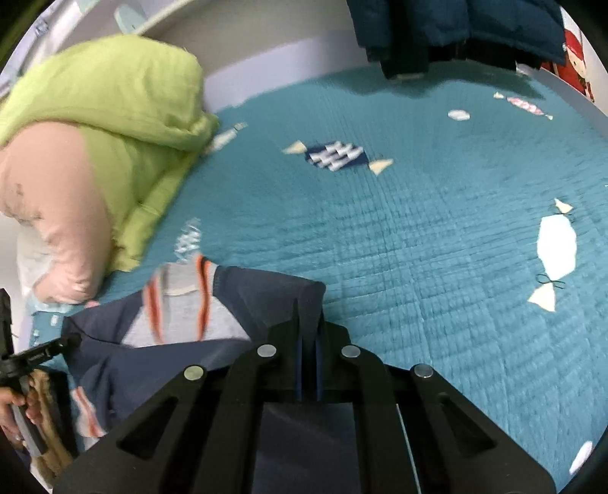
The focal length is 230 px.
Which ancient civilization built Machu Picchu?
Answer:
The Inca
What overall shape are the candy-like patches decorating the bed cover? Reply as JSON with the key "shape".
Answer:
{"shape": "wrapped candy with a pointed piece at each end"}
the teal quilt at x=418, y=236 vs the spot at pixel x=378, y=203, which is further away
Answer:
spot at pixel x=378, y=203
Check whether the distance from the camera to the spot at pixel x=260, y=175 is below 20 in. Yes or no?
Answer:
Yes.
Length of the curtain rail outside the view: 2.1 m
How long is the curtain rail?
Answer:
2.1 m
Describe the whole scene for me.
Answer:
A wide-angle view looks down on a bed with a teal quilted cover decorated with candy-like patches. A dark gripper at the bottom is at a navy and grey garment with orange stripes, while lime green and pale pink soft items are piled at the left. Another dark garment is at the top, and part of a hand shows at the lower left edge.
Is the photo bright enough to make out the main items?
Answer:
Yes, the scene is lit well enough to see the main items clearly.
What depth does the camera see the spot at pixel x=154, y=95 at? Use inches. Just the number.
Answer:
10.9
